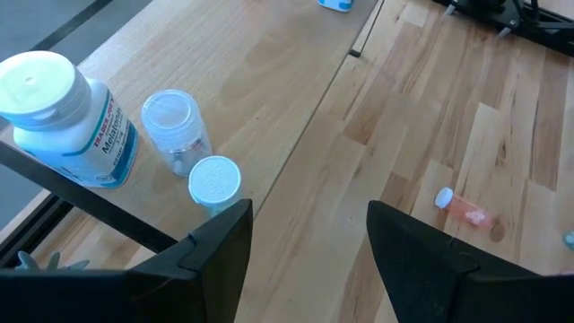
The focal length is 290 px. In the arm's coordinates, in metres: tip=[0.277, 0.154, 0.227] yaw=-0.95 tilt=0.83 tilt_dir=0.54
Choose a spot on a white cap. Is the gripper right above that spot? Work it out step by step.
White cap: pixel (443, 198)
Going straight down, the gripper lands at: (281, 280)
Offset right in the image ≈ 0.204 m
Offset up in the image ≈ 0.095 m
Image right, in the arm's axes = (cos(yaw), sin(yaw)) = (cos(-0.95), sin(-0.95)) = (0.582, -0.813)
Image up, in the arm's axes = (-sin(yaw), cos(yaw)) = (0.813, 0.582)
Move = offset right × image right + offset up × image up = 0.204 × (0.582, -0.813) + 0.095 × (0.813, 0.582) = (0.196, -0.111) m
Goal = tip + move = (0.277, 0.154) + (0.196, -0.111) = (0.473, 0.043) m
Distance to move = √(0.196² + (-0.111)²) = 0.225 m
Lined up (within 0.02 m)? 0.225 ≥ 0.02, so no
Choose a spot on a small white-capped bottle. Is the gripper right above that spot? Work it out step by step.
Small white-capped bottle: pixel (74, 131)
Going straight down, the gripper lands at: (281, 280)
Offset right in the image ≈ -0.120 m
Offset up in the image ≈ 0.051 m
Image right, in the arm's axes = (cos(yaw), sin(yaw)) = (cos(-0.95), sin(-0.95)) = (0.582, -0.813)
Image up, in the arm's axes = (-sin(yaw), cos(yaw)) = (0.813, 0.582)
Move = offset right × image right + offset up × image up = -0.120 × (0.582, -0.813) + 0.051 × (0.813, 0.582) = (-0.028, 0.127) m
Goal = tip + move = (0.277, 0.154) + (-0.028, 0.127) = (0.249, 0.281) m
Distance to move = √((-0.028)² + 0.127²) = 0.130 m
Lined up (within 0.02 m)? 0.130 ≥ 0.02, so no
